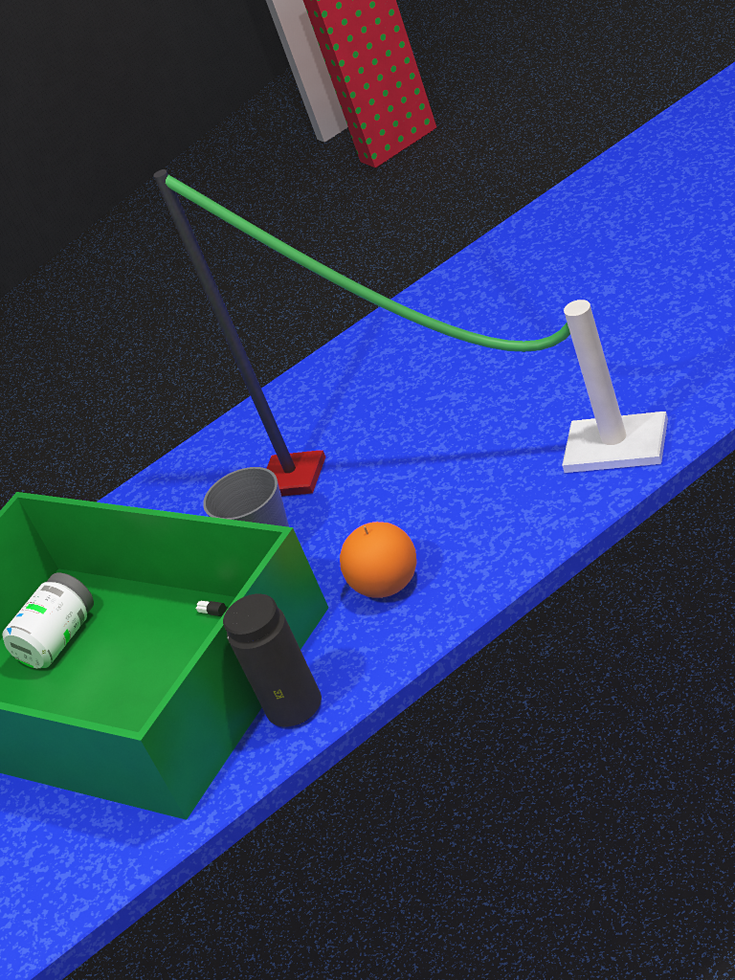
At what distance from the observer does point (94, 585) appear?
6.773ft

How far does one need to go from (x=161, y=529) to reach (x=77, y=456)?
2.029 metres

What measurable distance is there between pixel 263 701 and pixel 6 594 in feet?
1.418

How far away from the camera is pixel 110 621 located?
200.2 centimetres

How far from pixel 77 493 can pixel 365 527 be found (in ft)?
6.764

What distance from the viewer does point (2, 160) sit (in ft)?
14.876

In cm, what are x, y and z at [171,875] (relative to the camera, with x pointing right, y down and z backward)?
(-19.0, 37.4, -169.1)

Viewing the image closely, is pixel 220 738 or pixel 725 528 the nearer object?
pixel 220 738

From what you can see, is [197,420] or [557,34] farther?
[557,34]

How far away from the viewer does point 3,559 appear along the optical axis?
2.032m

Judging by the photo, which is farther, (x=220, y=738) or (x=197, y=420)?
(x=197, y=420)

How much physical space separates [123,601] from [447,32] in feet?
11.089

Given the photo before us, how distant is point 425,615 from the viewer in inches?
72.78

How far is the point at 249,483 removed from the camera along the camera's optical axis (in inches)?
78.46

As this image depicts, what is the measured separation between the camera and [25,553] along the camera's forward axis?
81.15 inches

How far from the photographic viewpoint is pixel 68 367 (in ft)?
13.921

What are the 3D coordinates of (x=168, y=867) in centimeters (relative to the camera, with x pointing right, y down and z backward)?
(-19.2, 36.6, -168.8)
